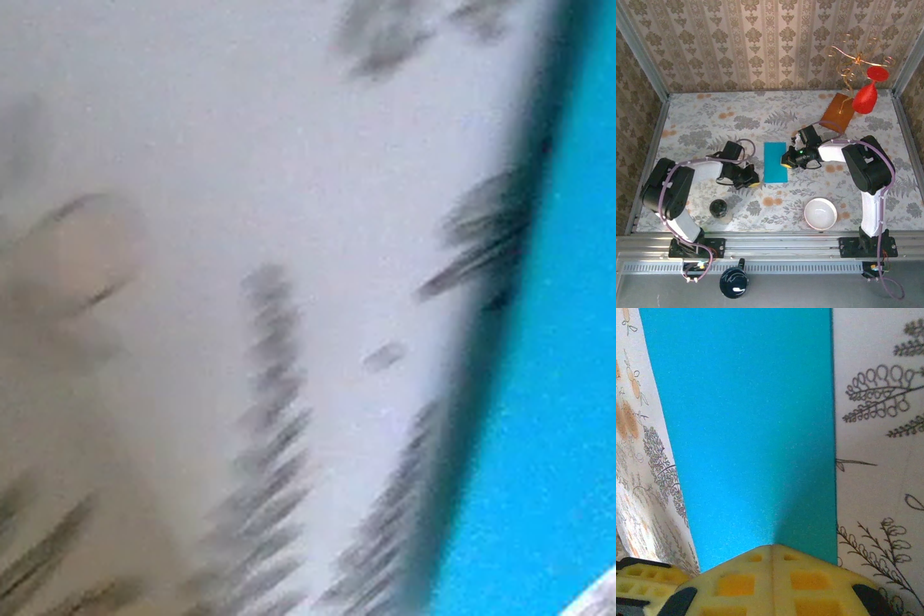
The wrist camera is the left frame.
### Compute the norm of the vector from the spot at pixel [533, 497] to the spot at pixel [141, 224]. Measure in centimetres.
Close to 6.5 centimetres.

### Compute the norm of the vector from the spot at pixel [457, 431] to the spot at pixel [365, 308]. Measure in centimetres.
Close to 2.3 centimetres.

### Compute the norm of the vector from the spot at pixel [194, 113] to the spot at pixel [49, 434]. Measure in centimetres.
Close to 2.3 centimetres.

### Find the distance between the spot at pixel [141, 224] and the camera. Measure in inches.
Roughly 2.5 inches from the viewpoint.

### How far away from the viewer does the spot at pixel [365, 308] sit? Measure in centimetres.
It's roughly 8.3 centimetres from the lens.

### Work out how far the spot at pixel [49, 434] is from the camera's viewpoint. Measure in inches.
2.6 inches, roughly.

